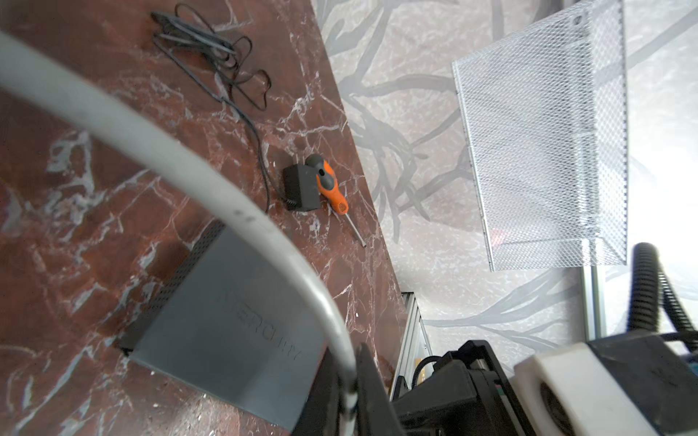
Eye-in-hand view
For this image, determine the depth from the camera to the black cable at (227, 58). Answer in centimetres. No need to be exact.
24 centimeters.
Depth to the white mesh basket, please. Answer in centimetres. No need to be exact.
41 centimeters.
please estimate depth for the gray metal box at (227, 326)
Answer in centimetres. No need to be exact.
18 centimeters.
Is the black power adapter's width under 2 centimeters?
No.
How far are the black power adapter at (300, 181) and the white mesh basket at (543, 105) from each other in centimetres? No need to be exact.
43 centimeters.
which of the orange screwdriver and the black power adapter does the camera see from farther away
The orange screwdriver.
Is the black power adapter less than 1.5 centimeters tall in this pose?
No.
